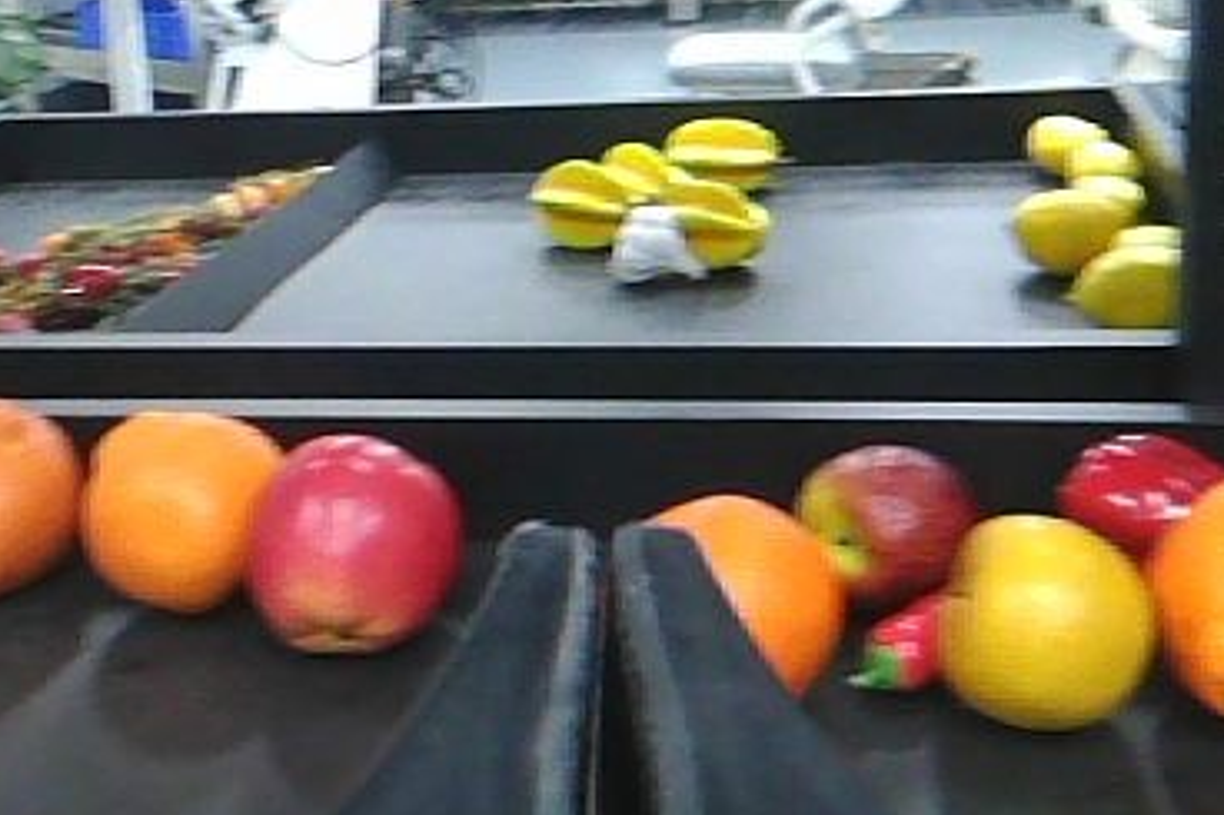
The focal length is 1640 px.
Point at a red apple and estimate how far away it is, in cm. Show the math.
Position in the image: (347, 540)
Opposite edges: (247, 545), (463, 545)
Size in pixels = 463 - 247 = 216 px
Physical size ≈ 9.5 cm
Depth = focal length · physical size / size in pixels = 1640 · 9.5 / 216 = 72.1 cm
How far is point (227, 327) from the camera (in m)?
1.212
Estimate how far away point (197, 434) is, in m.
0.786
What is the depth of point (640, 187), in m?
1.361
